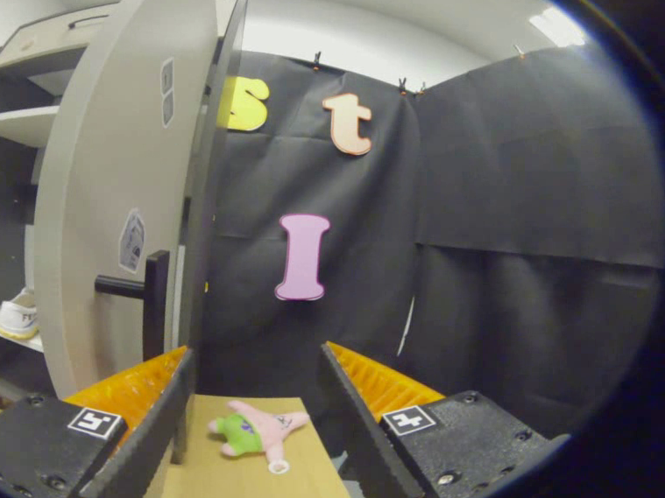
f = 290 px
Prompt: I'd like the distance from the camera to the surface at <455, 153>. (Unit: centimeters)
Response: 85.0 centimeters

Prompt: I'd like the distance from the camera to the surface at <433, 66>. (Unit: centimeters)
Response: 110.6 centimeters

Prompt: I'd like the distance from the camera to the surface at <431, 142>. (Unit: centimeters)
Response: 93.9 centimeters

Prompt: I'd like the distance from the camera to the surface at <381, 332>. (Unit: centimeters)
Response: 99.5 centimeters

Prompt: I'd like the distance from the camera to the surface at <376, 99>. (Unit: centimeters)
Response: 97.9 centimeters

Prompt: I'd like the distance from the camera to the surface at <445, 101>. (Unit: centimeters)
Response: 86.4 centimeters

